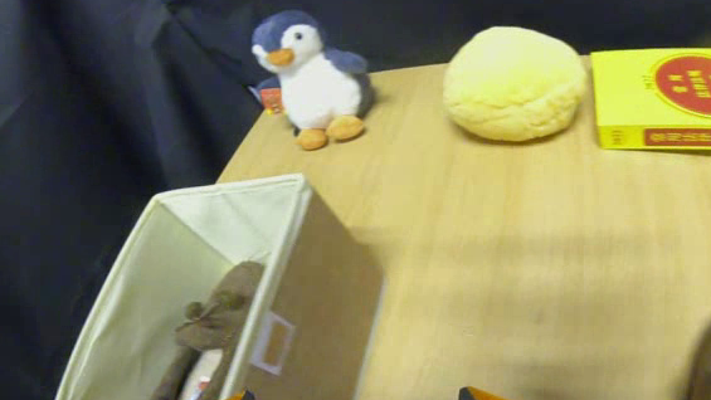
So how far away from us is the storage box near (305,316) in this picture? 10.8 inches
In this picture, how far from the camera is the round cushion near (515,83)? 15.4 inches
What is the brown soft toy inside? An open fabric bin
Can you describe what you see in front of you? A light wooden table holds a plush penguin, a round yellow plush object, a yellow and red box, and an open fabric bin with a brown soft toy inside, against a dark cloth backdrop.
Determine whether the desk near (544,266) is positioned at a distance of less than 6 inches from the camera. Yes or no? No
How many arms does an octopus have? Eight
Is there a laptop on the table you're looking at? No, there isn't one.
